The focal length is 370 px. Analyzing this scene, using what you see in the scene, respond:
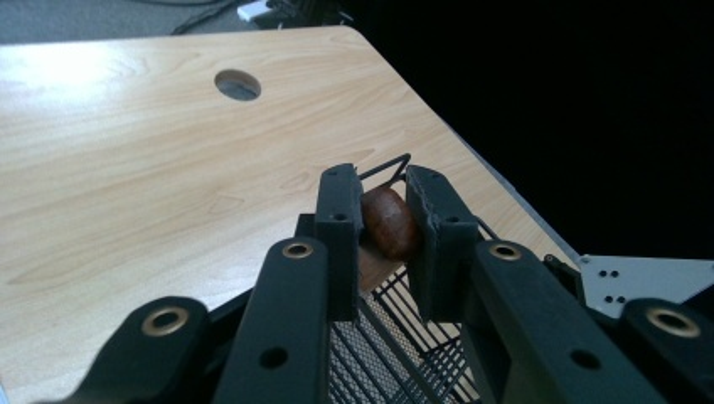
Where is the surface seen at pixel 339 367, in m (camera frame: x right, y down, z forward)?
(-0.013, 0.116, 0.256)

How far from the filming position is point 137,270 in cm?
25.3

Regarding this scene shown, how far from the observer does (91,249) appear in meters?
0.25

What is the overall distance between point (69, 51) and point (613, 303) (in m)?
0.50

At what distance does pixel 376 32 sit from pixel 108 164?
152.4 centimetres

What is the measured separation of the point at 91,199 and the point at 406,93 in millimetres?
405

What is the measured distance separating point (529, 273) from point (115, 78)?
0.39 meters

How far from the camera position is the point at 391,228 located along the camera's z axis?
0.10 meters

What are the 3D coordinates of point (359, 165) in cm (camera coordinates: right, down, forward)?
(0.3, -4.0, 40.2)

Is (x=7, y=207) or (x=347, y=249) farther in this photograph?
(x=7, y=207)

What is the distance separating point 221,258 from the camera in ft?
0.93

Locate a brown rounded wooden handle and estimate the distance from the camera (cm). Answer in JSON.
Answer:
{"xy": [388, 221], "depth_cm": 9.7}

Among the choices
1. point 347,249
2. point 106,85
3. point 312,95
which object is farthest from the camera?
point 312,95

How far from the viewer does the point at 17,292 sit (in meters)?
0.22

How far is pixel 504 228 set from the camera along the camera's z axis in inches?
17.41

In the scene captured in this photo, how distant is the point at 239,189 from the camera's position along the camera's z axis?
32.4cm

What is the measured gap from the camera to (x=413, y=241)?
96 millimetres

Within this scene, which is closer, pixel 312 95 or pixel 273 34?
pixel 312 95
